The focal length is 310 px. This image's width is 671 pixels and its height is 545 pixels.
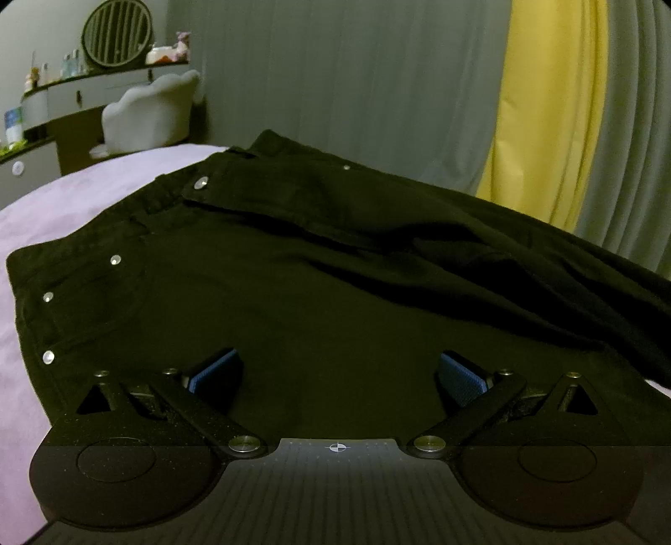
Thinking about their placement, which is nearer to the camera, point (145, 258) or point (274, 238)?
point (145, 258)

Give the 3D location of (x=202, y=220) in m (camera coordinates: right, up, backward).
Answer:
(-0.108, 0.046, -0.235)

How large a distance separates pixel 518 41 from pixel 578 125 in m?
0.323

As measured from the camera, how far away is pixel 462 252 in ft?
0.564

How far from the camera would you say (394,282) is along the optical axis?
17.6 cm

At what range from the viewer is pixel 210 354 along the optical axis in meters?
0.133

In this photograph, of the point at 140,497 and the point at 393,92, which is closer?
the point at 140,497

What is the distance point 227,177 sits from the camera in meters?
0.260

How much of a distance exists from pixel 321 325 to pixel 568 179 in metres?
0.956

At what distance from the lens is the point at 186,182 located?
0.910 feet

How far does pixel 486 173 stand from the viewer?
854 mm

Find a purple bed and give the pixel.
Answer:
(63, 206)

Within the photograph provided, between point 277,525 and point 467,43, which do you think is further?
point 467,43

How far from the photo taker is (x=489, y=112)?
2.560 ft

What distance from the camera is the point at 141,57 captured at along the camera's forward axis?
1368 millimetres

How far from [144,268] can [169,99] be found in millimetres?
1442

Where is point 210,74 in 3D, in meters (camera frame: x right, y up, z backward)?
(-0.675, 1.092, -1.314)

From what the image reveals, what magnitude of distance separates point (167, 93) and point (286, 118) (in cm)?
60.7
